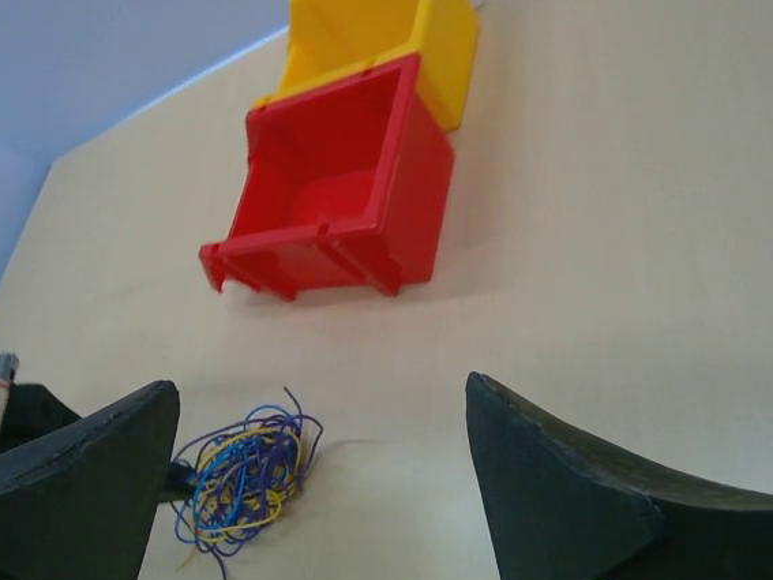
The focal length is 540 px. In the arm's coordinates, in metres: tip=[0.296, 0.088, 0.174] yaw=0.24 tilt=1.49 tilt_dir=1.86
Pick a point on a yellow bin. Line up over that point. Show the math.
Yellow bin: pixel (346, 29)
Where the gripper would land: (512, 510)
Gap right in the image ≈ -0.040 m
Gap up in the image ≈ 0.375 m
Image right, in the arm's axes = (cos(yaw), sin(yaw)) = (cos(0.24), sin(0.24)) = (0.971, 0.238)
Image up, in the arm's axes = (-sin(yaw), cos(yaw)) = (-0.238, 0.971)
Move = gap right * image right + gap up * image up = -0.040 * (0.971, 0.238) + 0.375 * (-0.238, 0.971) = (-0.128, 0.355) m
Goal = tip + move = (0.296, 0.088) + (-0.128, 0.355) = (0.168, 0.443) m
Length of the move = sqrt((-0.128)^2 + 0.355^2) = 0.377 m
Lined up before the move (within 0.02 m)? 0.377 >= 0.02, so no
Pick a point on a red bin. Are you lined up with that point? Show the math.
Red bin: pixel (341, 206)
Where the gripper would land: (512, 510)
Gap right in the image ≈ -0.081 m
Gap up in the image ≈ 0.234 m
Image right, in the arm's axes = (cos(yaw), sin(yaw)) = (cos(0.24), sin(0.24)) = (0.971, 0.238)
Image up, in the arm's axes = (-sin(yaw), cos(yaw)) = (-0.238, 0.971)
Move = gap right * image right + gap up * image up = -0.081 * (0.971, 0.238) + 0.234 * (-0.238, 0.971) = (-0.134, 0.208) m
Goal = tip + move = (0.296, 0.088) + (-0.134, 0.208) = (0.162, 0.296) m
Length of the move = sqrt((-0.134)^2 + 0.208^2) = 0.247 m
Lined up (within 0.02 m)? 0.247 >= 0.02, so no
